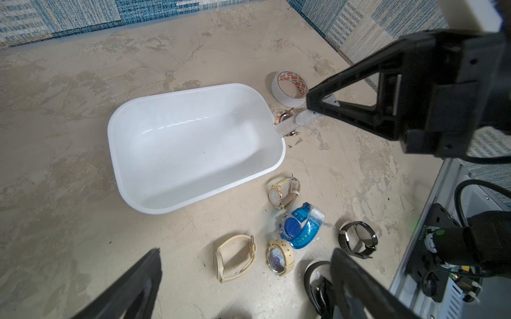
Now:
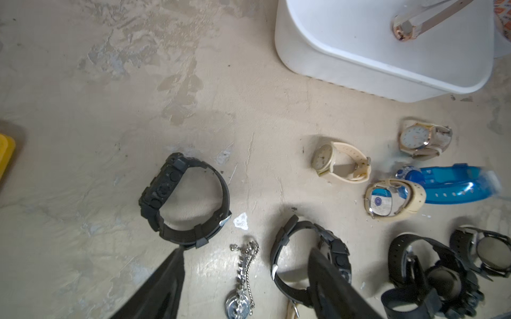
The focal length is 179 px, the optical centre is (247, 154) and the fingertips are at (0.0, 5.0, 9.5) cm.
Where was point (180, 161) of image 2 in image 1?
out of view
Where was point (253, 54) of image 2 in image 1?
[129, 217]
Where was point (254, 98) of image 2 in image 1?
[144, 253]
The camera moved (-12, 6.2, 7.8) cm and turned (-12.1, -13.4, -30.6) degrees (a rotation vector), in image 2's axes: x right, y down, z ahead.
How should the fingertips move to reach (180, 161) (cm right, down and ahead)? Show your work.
Same point in image 1: out of view, so can't triangulate
Depth: about 15.1 cm
Right of the camera = (x - centre x) * depth / focal length = (180 - 247) * 15.1 / 179 = -5.7 cm
Down from the camera = (y - centre y) * depth / focal length = (161 - 154) * 15.1 / 179 = 0.6 cm
From the fingertips = (right, down, depth) - fingertips = (-5.7, 0.6, 15.1) - (0.0, 5.0, 9.5) = (-5.7, -4.4, 5.6) cm
If I closed now, would that point be between the fingertips? no
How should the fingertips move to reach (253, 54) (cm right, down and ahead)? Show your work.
Same point in image 1: (129, 217)
Lens distortion: small
Without the rotation = (129, 217) rotated by (12.1, 13.4, 30.6) degrees = (178, 125)
Disparity in x = 178 - 253 = -75 px
Pixels from centre = 178 - 247 = -69 px
Depth = (focal length * move right - pixels from centre * move ahead) / disparity = (179 * (-12) - (-69) * 7.8) / (-75) = (-2148 - (-538.2)) / (-75) = -1609.8 / (-75) = 21.5 cm
Right of the camera: about 0.8 cm
Down from the camera: about -11.3 cm
From the fingertips = (right, down, depth) - fingertips = (0.8, -11.3, 21.5) - (0.0, 5.0, 9.5) = (0.8, -16.3, 12.0) cm
If I closed now, would that point be between the fingertips? no
